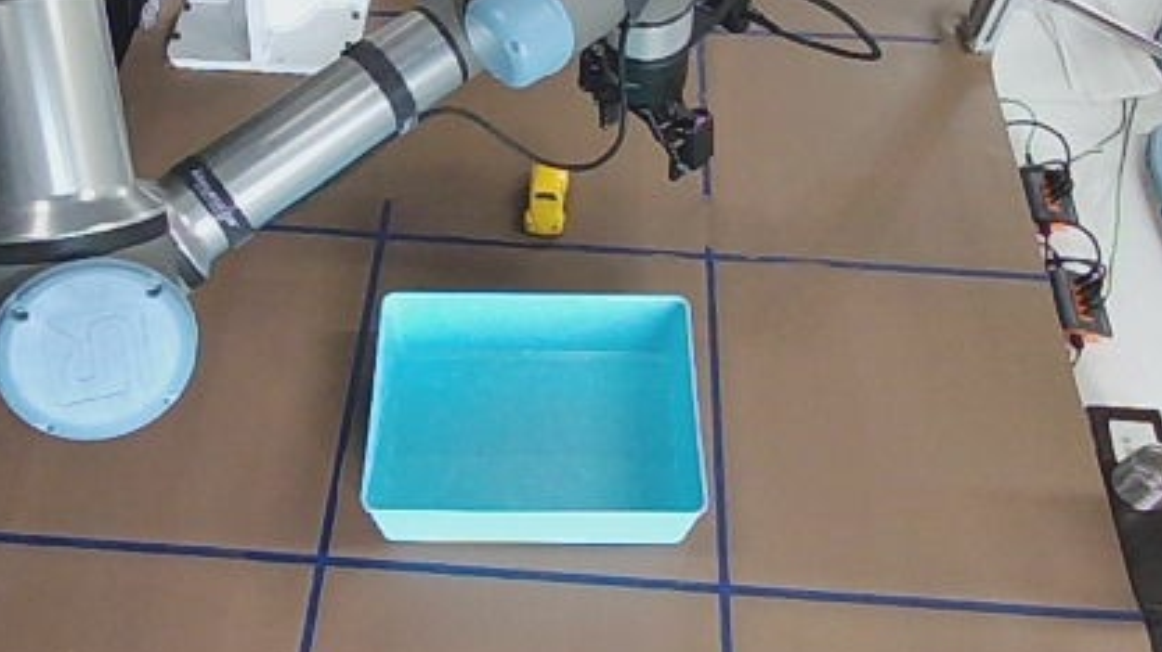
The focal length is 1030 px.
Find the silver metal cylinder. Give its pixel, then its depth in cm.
(1155, 475), 109.0 cm
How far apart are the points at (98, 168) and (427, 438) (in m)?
0.56
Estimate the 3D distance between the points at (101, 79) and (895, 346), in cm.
89.6
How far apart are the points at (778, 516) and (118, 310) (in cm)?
71.0
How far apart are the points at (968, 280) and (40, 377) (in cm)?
102.5
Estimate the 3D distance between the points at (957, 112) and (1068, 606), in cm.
65.9
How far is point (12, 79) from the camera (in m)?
0.59
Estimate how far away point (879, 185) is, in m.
1.30
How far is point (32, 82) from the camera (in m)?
0.59
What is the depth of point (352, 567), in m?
1.02
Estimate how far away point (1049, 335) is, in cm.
117.7
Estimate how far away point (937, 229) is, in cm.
126.5
